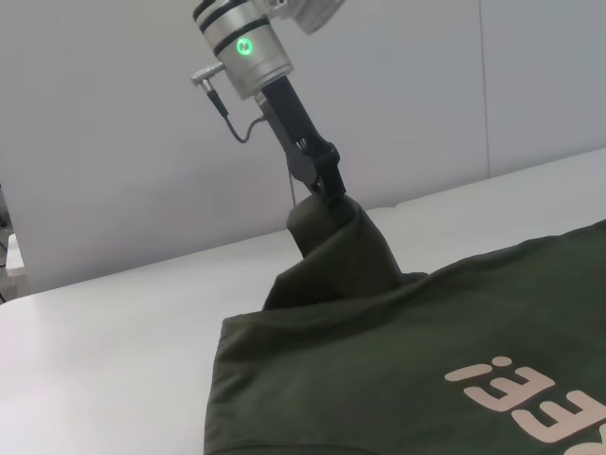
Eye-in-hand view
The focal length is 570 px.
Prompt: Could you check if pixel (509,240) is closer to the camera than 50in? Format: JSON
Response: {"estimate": true}

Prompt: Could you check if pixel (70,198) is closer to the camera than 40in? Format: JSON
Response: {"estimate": true}

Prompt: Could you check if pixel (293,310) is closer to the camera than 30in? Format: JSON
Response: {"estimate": true}

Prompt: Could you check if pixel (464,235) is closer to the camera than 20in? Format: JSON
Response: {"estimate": false}

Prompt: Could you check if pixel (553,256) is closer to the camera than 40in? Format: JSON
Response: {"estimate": true}

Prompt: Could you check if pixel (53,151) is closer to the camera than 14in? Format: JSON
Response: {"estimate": false}

